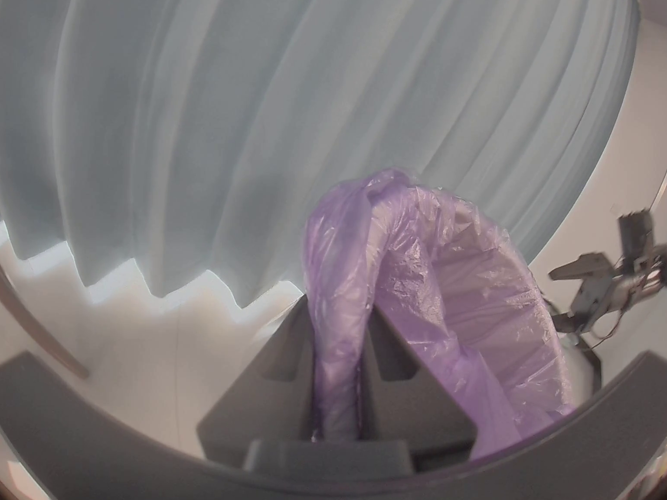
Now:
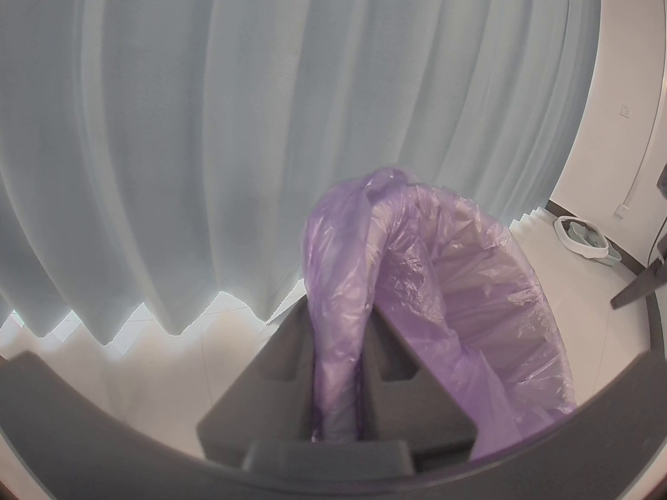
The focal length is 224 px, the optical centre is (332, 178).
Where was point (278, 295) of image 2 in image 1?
[264, 287]
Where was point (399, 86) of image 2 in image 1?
[420, 143]
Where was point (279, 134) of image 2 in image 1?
[319, 158]
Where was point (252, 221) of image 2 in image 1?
[268, 218]
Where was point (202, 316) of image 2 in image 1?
[185, 287]
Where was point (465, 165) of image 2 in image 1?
hidden
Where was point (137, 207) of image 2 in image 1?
[179, 178]
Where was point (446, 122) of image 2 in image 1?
[447, 181]
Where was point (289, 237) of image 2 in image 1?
[291, 240]
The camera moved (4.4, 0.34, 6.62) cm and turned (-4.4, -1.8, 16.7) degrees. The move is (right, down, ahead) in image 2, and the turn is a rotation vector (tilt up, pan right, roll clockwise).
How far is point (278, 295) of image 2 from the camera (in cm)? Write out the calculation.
Same point in image 1: (264, 287)
Lens distortion: too large to triangulate
Estimated depth ≈ 46.9 cm
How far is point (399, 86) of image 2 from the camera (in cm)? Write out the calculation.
Same point in image 1: (420, 143)
Lens distortion: too large to triangulate
Estimated depth ≈ 34.4 cm
